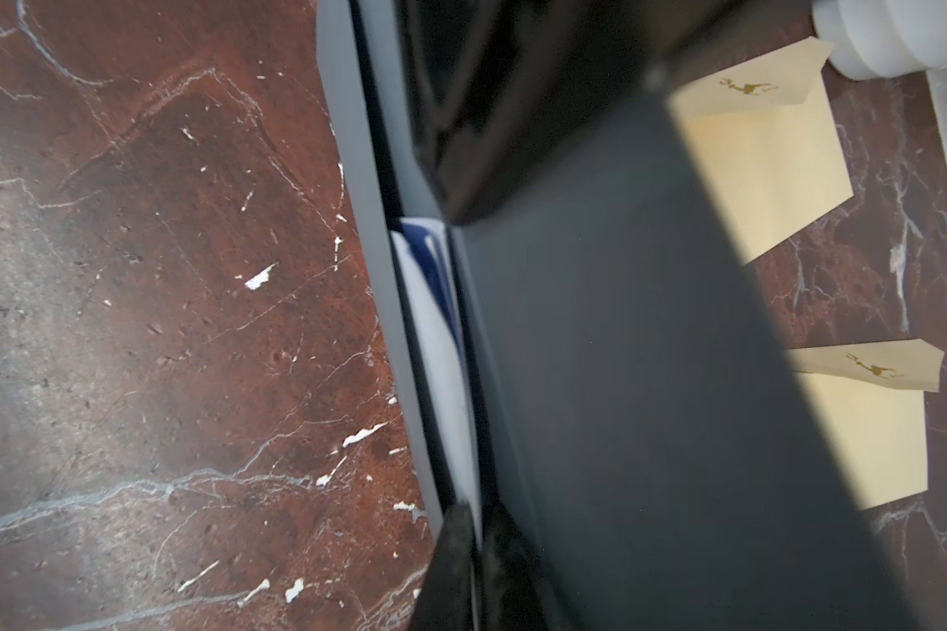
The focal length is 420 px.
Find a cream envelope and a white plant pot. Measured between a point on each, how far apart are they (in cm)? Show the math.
Cream envelope: pixel (753, 115), depth ≈ 27.2 cm
White plant pot: pixel (920, 10), depth ≈ 24.6 cm
Difference across the image ≈ 9.3 cm
Depth difference = 27.2 - 24.6 = 2.6 cm
Straight-line distance = √(difference across the image² + depth difference²) = √(9.3² + 2.6²) = 9.7 cm
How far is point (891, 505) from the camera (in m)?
0.323
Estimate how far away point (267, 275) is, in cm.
17.0
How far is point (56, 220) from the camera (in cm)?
14.6
